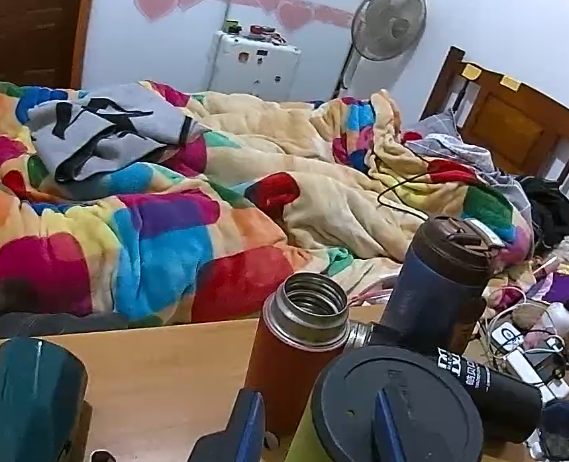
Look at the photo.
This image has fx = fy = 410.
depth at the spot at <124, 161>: 0.690 m
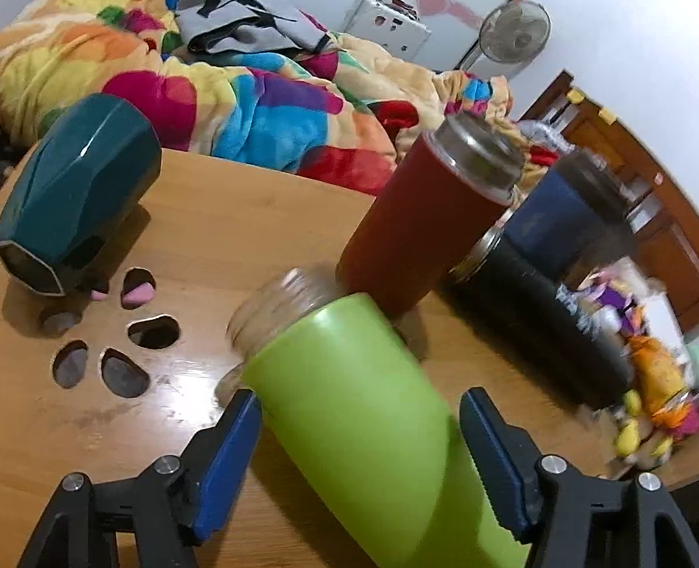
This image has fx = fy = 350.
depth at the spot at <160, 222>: 0.194 m
